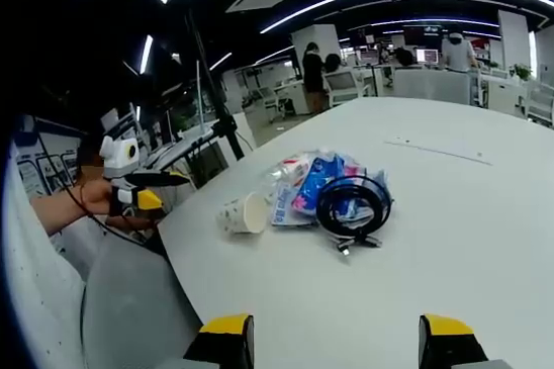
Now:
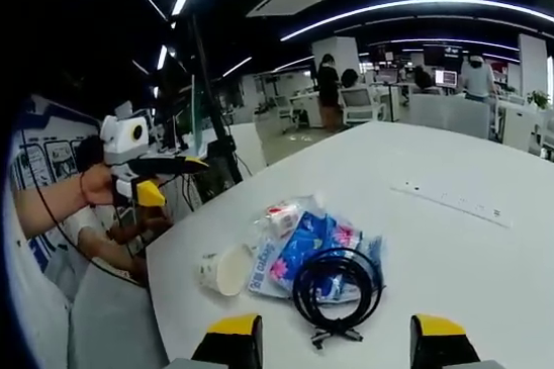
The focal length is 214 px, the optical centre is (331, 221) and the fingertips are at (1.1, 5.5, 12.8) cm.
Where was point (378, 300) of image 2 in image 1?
[388, 212]
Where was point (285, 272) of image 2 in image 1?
[305, 204]
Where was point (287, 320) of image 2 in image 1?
[311, 240]
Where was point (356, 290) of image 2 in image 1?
[368, 209]
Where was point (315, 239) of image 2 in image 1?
[327, 177]
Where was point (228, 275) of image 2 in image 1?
[253, 213]
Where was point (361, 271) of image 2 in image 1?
[371, 193]
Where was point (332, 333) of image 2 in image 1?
[355, 239]
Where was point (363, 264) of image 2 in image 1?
[372, 188]
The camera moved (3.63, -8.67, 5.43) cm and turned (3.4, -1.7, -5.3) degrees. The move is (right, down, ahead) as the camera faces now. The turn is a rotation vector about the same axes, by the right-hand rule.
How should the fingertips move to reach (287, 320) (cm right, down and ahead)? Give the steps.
In image 1: (311, 240)
Lens distortion: too large to triangulate
Estimated depth ≈ 26.3 cm
Right of the camera ≈ -5.9 cm
Down from the camera ≈ 13.5 cm
From the fingertips = (right, down, depth) - fingertips = (-5.9, 13.5, 26.3) - (1.1, 5.5, 12.8) = (-7.0, 8.0, 13.5) cm
Would closing now pinch that exact spot? no
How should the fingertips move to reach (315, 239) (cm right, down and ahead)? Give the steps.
In image 1: (327, 177)
Lens distortion: small
Without the rotation = (327, 177) rotated by (-3.4, 1.7, 5.3) degrees = (337, 190)
Disparity in y = 190 - 239 = -49 px
Pixels from centre = 190 - 221 = -31 px
Depth = (focal length × move down - pixels from centre × move ahead) / disparity = (214 × (-8.67) - (-31) × 5.43) / (-49) = (-1855.38 - (-168.33)) / (-49) = -1687.05 / (-49) = 34.4 cm
Right of the camera ≈ -2.4 cm
Down from the camera ≈ 2.8 cm
From the fingertips = (right, down, depth) - fingertips = (-2.4, 2.8, 34.4) - (1.1, 5.5, 12.8) = (-3.5, -2.7, 21.6) cm
Would closing now pinch that exact spot? no
